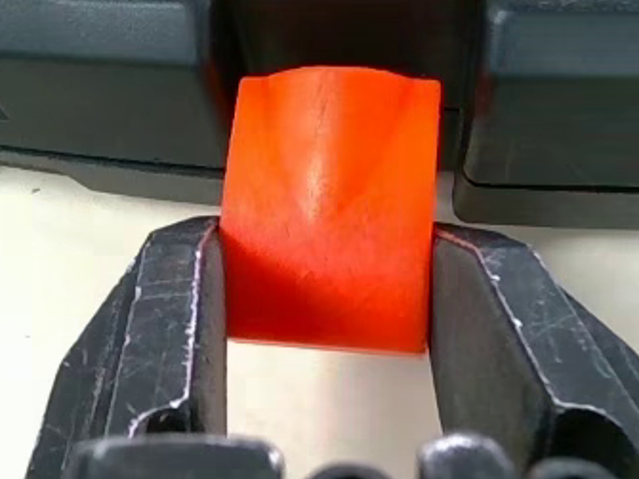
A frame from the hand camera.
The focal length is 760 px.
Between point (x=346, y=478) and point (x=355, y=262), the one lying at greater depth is point (x=355, y=262).
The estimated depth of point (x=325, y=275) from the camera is 0.096 m.
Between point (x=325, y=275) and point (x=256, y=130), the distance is 0.022 m.
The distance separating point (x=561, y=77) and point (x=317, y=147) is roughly 0.031 m.
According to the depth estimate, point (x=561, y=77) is 0.094 m from the camera.
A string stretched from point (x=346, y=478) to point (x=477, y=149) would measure 0.063 m.
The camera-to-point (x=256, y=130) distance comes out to 0.102 m.
